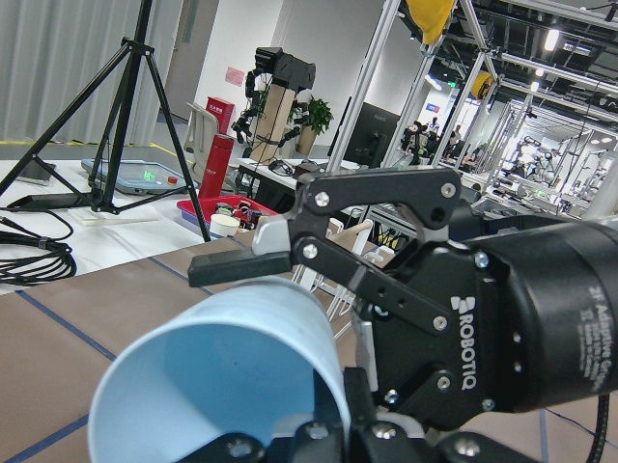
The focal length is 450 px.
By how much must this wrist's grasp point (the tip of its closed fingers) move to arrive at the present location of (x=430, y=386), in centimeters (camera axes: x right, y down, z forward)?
(3.6, 0.4, 2.1)

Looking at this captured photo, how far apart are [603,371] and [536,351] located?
0.029 metres

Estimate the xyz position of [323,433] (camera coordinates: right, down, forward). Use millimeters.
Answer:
(3, 50, 111)

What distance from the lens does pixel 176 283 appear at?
0.769m

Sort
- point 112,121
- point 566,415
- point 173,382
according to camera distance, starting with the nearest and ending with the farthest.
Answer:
1. point 173,382
2. point 566,415
3. point 112,121

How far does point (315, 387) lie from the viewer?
146 mm

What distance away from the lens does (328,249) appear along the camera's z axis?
164mm

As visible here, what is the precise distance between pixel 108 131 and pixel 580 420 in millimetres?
1208

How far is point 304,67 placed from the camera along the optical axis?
2.213m

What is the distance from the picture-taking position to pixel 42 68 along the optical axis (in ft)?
11.372

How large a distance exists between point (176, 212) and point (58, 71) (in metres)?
3.103

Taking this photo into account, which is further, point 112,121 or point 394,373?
point 112,121

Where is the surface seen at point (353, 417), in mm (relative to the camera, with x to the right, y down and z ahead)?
(12, 51, 125)

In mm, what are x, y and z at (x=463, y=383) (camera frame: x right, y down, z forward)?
(63, 62, 185)

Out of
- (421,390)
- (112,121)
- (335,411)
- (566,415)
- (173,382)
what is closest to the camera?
(335,411)

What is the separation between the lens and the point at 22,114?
3.488 m

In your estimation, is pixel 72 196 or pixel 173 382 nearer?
pixel 173 382

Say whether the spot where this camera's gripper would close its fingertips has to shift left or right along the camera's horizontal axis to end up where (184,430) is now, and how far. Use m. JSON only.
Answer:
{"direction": "left", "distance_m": 0.056}

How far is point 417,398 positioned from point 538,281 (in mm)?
66

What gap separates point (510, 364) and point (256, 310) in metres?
0.109

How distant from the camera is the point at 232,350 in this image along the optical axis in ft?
0.607

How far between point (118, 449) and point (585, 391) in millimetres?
166

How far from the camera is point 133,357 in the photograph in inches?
5.32

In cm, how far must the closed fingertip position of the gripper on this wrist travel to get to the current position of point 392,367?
2.9

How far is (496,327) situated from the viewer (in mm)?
181

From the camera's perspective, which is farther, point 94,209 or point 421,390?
point 94,209

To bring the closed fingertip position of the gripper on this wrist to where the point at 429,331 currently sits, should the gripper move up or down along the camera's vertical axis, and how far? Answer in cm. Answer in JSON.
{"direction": "up", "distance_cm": 1.9}
